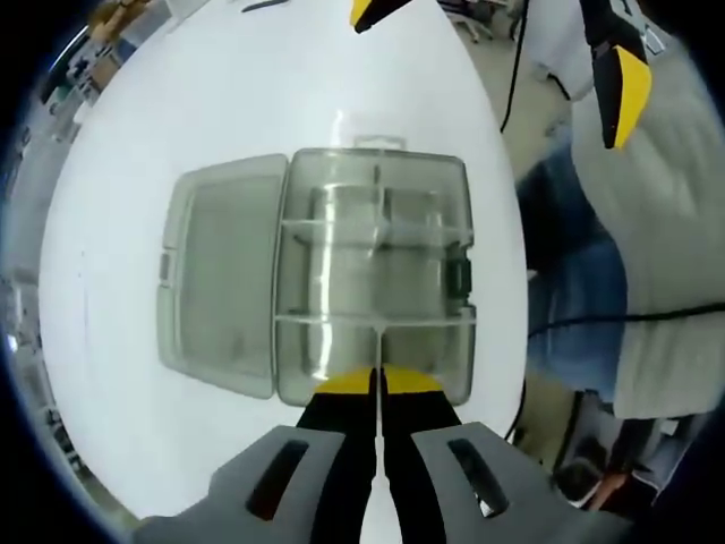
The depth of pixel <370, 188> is 18.8 cm.
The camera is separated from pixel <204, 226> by 16.2 cm.
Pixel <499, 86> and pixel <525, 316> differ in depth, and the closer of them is pixel <525, 316>.
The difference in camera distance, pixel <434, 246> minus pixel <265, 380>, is 5.0 cm.
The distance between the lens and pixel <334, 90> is 20.7 cm.
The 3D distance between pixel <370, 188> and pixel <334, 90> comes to 13.3 cm.
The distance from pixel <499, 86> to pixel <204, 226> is 194.7 cm.
